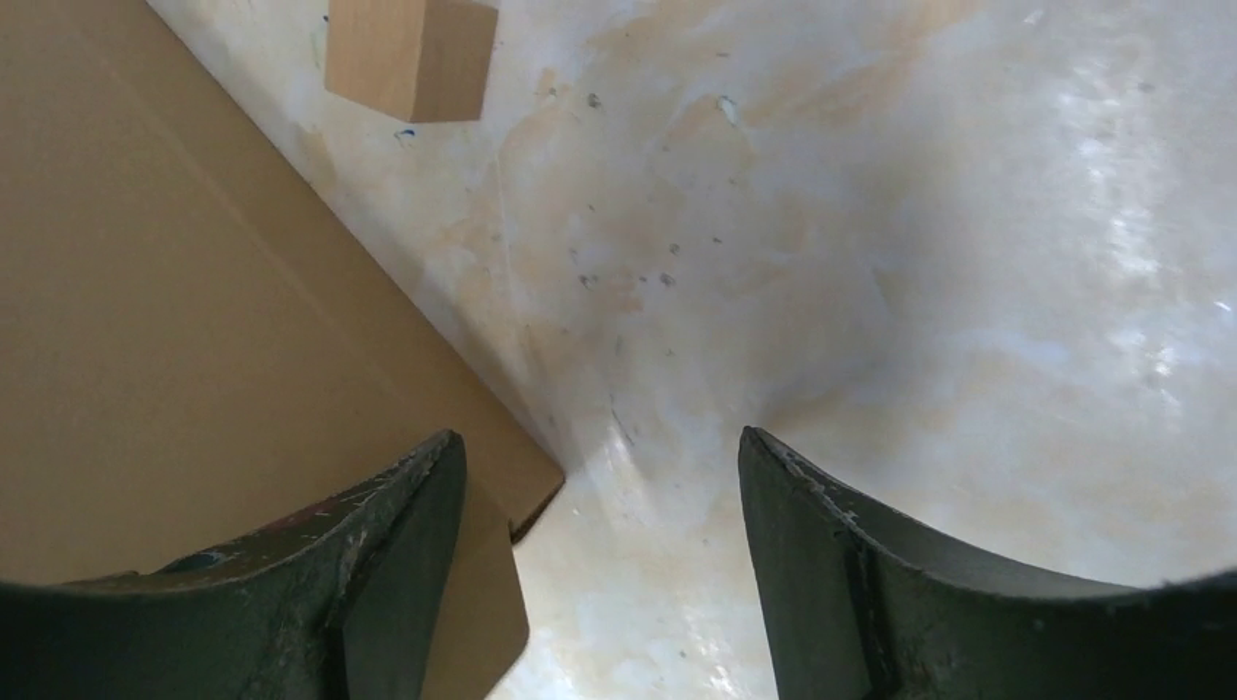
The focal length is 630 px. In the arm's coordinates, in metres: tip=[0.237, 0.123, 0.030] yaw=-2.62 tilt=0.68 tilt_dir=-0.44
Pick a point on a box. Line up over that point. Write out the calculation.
Box: pixel (229, 372)
Going straight down, the gripper lands at: (632, 412)
Offset right in the image ≈ -0.075 m
Offset up in the image ≈ 0.018 m
Image right, in the arm's axes = (cos(yaw), sin(yaw)) = (cos(-2.62), sin(-2.62)) = (-0.867, -0.498)
Image up, in the arm's axes = (-sin(yaw), cos(yaw)) = (0.498, -0.867)
Move = offset right × image right + offset up × image up = -0.075 × (-0.867, -0.498) + 0.018 × (0.498, -0.867) = (0.074, 0.022) m
Goal = tip + move = (0.237, 0.123) + (0.074, 0.022) = (0.311, 0.145) m
Length of the move = √(0.074² + 0.022²) = 0.077 m
Lined up to begin with (within 0.02 m)? 0.077 ≥ 0.02, so no
